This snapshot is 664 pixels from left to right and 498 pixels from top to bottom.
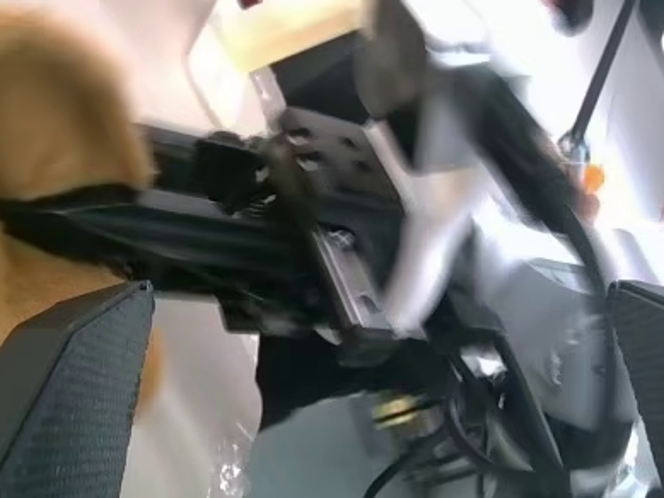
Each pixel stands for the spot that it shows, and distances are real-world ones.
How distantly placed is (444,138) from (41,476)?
0.12 metres

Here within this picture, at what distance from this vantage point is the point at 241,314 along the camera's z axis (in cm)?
18.2

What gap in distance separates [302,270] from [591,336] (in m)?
0.12

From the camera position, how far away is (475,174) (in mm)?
174

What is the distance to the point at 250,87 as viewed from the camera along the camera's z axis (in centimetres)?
47.8

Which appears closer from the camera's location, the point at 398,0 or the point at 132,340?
the point at 132,340

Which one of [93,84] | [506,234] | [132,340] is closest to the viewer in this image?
[132,340]

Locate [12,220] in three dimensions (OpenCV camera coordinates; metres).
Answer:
(-0.067, -0.006, 0.139)

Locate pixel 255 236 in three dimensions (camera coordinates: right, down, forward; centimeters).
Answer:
(-2.0, -0.3, 17.1)

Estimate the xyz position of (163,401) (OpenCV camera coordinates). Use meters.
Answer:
(-0.055, 0.050, 0.216)

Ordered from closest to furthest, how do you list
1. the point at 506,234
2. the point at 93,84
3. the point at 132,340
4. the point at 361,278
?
the point at 132,340
the point at 93,84
the point at 361,278
the point at 506,234

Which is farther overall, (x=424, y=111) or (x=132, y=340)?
(x=424, y=111)

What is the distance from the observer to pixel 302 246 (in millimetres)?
174

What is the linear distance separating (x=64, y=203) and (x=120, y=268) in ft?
0.07

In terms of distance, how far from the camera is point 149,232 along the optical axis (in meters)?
0.15

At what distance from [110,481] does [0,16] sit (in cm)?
7.5

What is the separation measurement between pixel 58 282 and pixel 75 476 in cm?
8.7

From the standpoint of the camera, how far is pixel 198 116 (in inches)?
14.30

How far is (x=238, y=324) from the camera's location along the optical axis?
0.18 metres

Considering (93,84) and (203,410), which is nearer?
(93,84)

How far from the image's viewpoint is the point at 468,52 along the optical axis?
14.4 centimetres

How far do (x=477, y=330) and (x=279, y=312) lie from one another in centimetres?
6.5

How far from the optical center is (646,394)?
0.300ft
